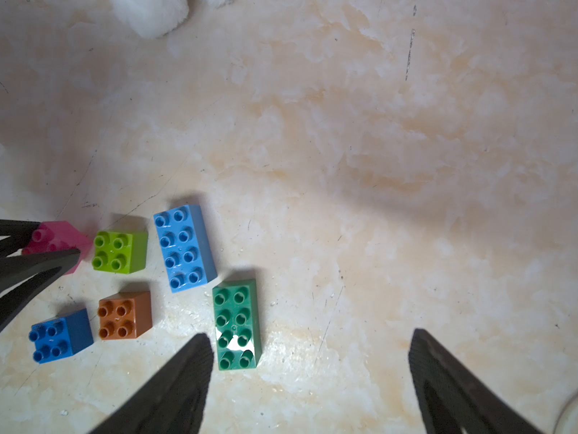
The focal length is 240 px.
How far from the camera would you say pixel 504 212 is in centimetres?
20.2

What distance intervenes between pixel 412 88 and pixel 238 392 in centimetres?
30.1

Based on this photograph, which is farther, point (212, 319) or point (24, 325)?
point (24, 325)

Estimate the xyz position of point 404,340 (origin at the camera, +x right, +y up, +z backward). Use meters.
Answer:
(0.104, -0.103, -0.211)

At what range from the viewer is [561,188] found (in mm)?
197

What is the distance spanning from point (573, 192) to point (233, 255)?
0.308 metres

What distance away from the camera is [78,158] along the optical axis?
9.56 inches

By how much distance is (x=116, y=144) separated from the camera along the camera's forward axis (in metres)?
0.239

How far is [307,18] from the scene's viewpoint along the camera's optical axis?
22.0 cm

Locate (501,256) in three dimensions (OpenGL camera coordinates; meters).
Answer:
(0.189, -0.032, -0.203)

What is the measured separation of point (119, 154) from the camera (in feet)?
0.784

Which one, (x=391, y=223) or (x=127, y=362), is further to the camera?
(x=127, y=362)

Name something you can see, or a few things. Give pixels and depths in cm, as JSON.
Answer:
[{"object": "dark blue brick", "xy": [60, 334], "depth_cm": 22.6}, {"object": "long dark green brick", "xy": [237, 323], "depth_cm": 20.3}]

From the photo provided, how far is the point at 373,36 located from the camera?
21.4 centimetres

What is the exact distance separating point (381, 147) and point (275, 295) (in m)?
0.158

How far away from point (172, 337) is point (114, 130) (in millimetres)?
187

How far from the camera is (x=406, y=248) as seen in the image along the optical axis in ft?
0.693
